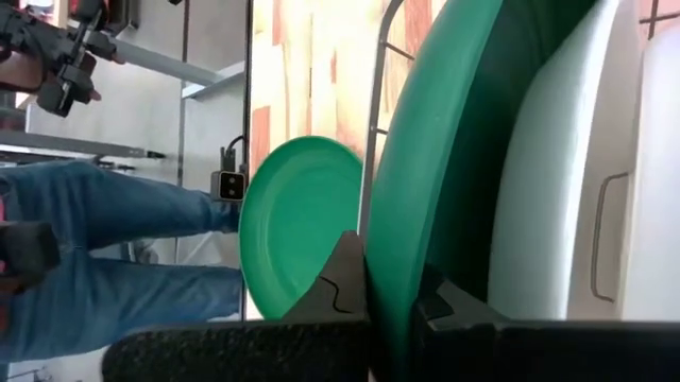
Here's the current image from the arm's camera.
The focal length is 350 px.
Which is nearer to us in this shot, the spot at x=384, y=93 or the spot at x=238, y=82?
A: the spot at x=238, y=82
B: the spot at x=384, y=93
B
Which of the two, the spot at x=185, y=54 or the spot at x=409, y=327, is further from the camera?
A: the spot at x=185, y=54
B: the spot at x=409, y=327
A
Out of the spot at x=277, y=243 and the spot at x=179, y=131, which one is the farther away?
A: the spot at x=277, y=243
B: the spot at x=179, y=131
B
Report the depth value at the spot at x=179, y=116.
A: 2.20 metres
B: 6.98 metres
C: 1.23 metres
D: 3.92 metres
A
